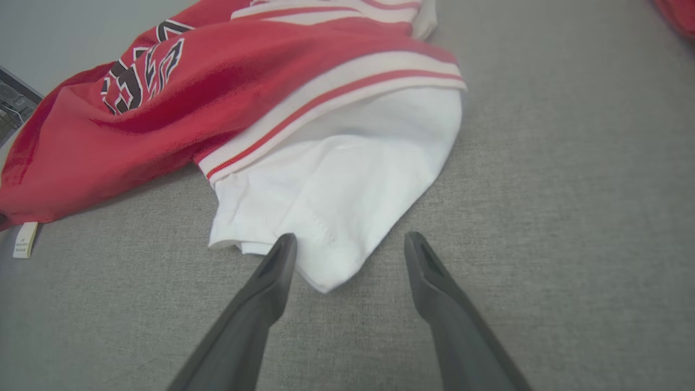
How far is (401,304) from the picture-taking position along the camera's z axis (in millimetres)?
108

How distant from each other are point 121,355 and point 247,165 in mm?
124

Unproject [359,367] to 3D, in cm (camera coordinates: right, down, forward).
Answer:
(0.6, 5.8, 10.4)

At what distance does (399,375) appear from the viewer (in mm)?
99

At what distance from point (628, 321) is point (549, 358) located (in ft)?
0.09

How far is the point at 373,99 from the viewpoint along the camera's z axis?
117 millimetres

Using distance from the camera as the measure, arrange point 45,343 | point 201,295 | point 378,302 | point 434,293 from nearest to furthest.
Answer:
point 434,293 → point 378,302 → point 201,295 → point 45,343

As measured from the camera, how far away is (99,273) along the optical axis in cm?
17.0

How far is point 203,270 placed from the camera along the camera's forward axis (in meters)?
0.14

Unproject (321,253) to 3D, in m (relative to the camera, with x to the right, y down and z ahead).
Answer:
(-0.010, 0.015, 0.111)

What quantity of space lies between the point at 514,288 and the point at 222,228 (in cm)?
13.3

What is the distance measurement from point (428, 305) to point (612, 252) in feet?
0.24

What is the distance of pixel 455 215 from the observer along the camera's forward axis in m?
0.12

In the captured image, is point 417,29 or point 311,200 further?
point 417,29

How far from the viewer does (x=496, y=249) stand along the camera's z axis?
0.10 m

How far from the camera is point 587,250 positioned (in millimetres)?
95

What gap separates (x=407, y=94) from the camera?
4.45 inches

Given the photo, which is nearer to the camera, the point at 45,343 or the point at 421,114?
the point at 421,114

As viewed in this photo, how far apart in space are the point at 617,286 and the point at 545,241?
0.084ft

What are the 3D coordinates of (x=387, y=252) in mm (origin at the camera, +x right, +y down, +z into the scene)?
(19, 15, 118)

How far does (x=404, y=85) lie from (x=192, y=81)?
0.357ft

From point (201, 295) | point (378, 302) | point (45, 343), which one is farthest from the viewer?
point (45, 343)

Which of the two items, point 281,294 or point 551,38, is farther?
point 551,38
